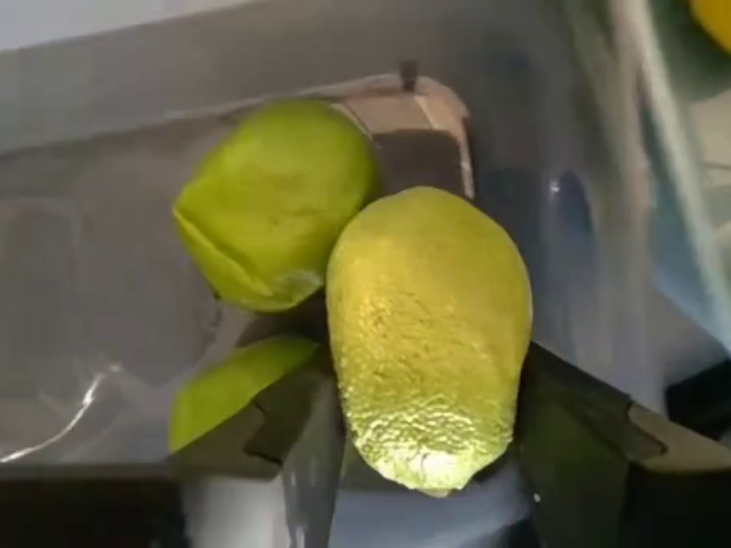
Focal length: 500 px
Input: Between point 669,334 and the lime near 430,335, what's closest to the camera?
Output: lime near 430,335
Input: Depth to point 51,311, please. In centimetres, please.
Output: 17.4
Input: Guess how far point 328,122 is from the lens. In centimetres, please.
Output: 10.3
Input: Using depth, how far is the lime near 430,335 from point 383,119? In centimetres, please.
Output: 8.3
